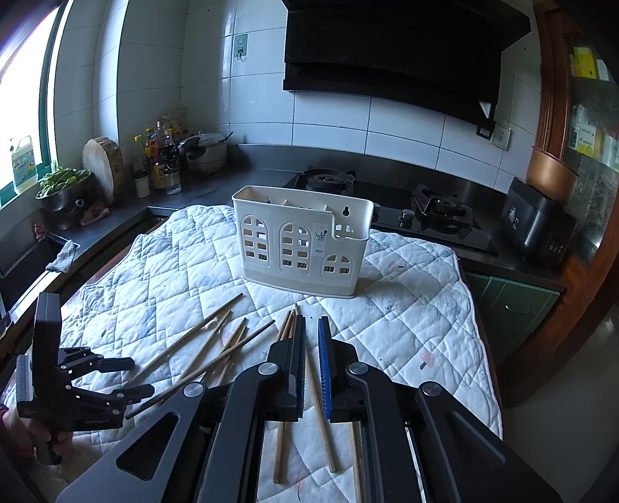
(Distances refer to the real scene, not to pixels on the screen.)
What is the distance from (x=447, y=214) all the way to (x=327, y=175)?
45.9 centimetres

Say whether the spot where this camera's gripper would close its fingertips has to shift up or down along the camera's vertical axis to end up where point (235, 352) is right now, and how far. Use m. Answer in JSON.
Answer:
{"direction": "down", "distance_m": 0.076}

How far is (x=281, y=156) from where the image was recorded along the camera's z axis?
3.310 feet

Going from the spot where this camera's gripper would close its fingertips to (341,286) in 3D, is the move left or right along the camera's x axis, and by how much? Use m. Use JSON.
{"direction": "right", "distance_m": 0.049}

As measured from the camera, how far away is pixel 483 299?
0.59 metres

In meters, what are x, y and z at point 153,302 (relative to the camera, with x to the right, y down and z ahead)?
(-0.256, 0.064, 0.330)

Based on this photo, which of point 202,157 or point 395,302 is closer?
point 395,302

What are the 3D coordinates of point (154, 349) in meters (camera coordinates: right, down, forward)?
(-0.209, 0.117, 0.259)

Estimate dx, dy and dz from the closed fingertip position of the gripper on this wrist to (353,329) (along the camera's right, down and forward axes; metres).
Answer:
(0.062, 0.057, 0.194)

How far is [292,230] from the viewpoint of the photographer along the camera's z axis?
314mm

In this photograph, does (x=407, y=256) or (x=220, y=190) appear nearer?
(x=407, y=256)

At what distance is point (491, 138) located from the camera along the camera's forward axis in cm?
71.7

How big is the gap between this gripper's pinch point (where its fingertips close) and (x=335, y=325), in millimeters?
208

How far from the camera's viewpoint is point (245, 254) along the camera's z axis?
366mm

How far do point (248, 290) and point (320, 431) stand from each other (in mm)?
238

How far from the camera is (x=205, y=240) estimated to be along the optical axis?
49.0 centimetres

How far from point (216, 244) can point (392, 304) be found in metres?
0.36

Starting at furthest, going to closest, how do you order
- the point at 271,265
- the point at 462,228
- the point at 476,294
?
the point at 462,228
the point at 476,294
the point at 271,265

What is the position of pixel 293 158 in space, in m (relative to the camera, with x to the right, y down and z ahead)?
(-0.066, -0.476, 1.004)

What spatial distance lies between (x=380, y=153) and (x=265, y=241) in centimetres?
83.1

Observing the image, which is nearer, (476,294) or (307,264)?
(307,264)

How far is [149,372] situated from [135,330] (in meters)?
0.08

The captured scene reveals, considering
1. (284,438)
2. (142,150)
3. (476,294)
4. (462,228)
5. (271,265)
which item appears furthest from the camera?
(142,150)

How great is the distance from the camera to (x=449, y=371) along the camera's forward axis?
0.26 m

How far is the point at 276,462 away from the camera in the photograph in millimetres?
170

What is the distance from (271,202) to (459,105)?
0.90m

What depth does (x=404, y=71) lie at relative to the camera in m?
0.62
